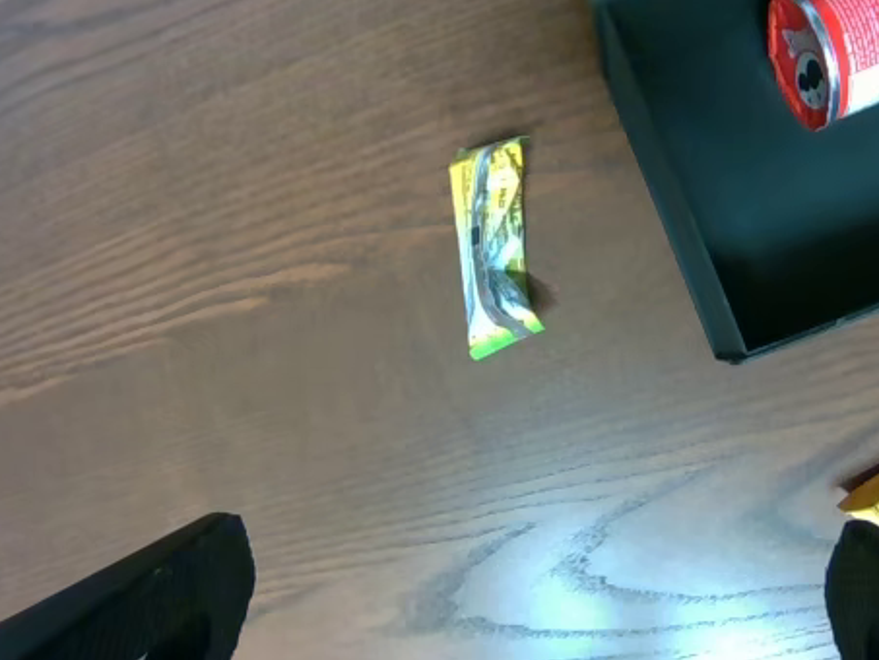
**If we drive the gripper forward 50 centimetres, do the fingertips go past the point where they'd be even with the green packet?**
yes

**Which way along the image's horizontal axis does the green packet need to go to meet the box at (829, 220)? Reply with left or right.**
right

